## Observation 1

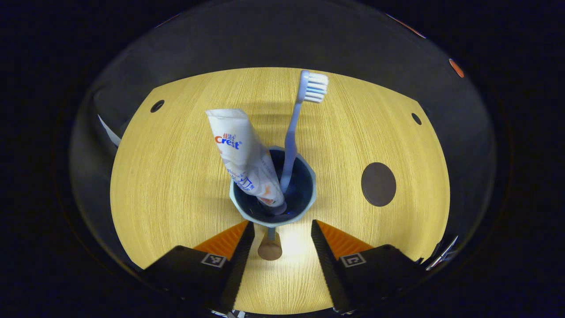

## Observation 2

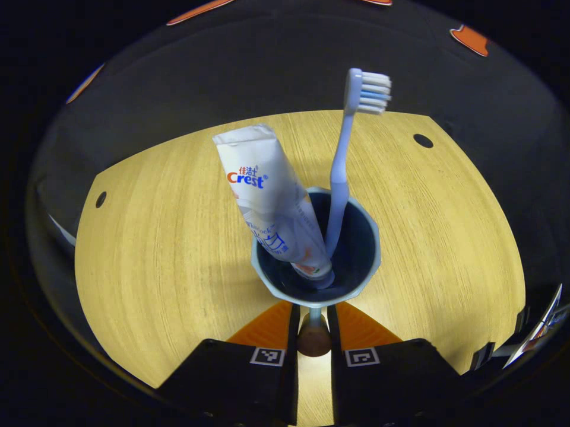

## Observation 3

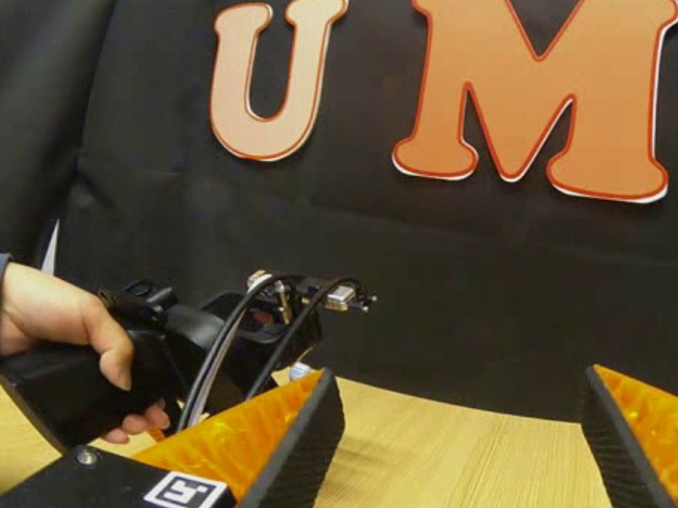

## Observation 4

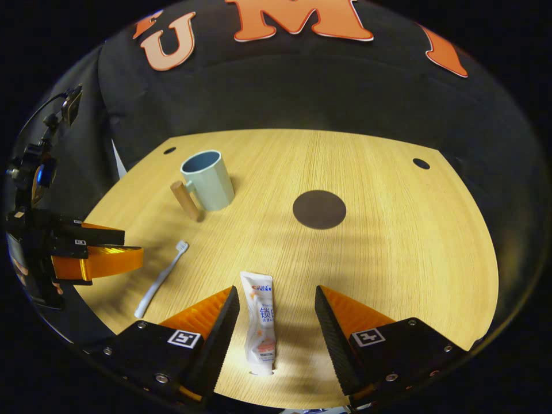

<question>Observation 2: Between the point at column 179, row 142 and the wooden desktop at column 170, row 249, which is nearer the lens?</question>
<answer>The wooden desktop at column 170, row 249.</answer>
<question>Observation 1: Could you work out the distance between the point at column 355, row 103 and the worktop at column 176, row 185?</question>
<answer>Roughly 442 mm.</answer>
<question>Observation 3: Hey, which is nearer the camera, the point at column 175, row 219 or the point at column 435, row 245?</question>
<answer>The point at column 435, row 245.</answer>
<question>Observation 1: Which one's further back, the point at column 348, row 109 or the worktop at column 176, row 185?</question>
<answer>The point at column 348, row 109.</answer>
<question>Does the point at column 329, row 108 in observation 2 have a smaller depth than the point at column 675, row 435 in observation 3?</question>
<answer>Nope.</answer>
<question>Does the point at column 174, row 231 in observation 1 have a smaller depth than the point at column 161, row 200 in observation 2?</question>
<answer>Yep.</answer>
